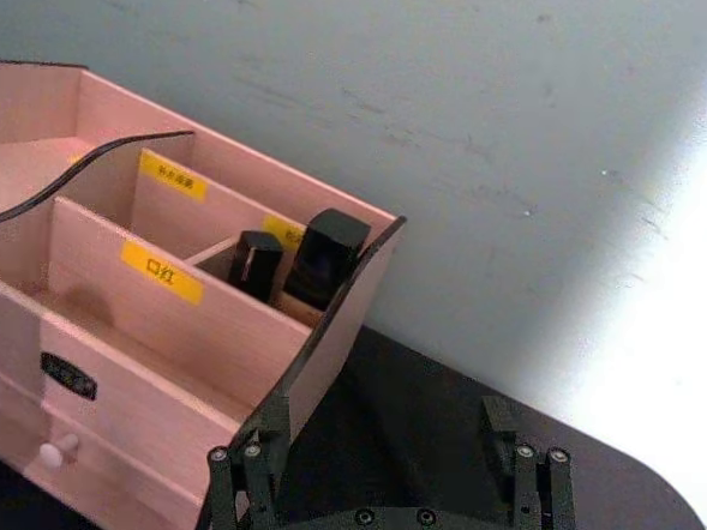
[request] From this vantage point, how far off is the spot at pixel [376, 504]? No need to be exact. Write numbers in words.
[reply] Twenty-eight centimetres.
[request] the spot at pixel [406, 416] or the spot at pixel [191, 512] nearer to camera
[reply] The spot at pixel [191, 512].
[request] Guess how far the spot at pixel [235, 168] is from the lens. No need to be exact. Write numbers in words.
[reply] Thirty-four centimetres.
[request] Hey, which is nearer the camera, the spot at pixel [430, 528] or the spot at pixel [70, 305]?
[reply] The spot at pixel [430, 528].
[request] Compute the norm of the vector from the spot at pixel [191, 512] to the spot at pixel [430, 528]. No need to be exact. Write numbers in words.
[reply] Fifteen centimetres.
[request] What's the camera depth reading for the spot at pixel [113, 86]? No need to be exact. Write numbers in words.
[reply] Thirty-five centimetres.
